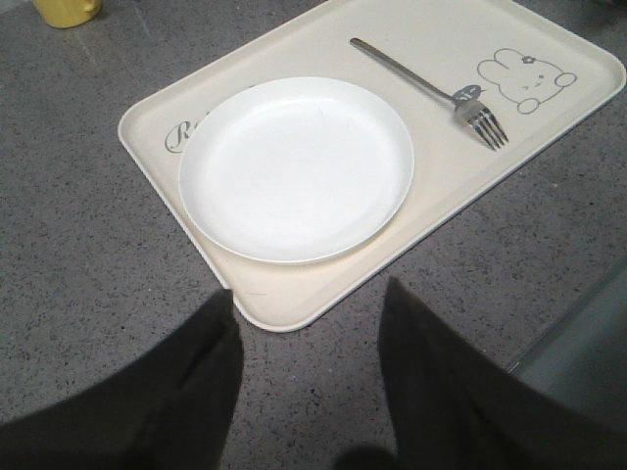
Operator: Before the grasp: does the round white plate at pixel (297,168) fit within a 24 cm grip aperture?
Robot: yes
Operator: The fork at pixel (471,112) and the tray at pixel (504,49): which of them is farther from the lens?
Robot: tray
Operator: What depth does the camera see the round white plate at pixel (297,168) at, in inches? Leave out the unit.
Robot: 15.3
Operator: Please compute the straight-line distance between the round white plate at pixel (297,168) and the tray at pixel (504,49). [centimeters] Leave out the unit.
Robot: 22.7
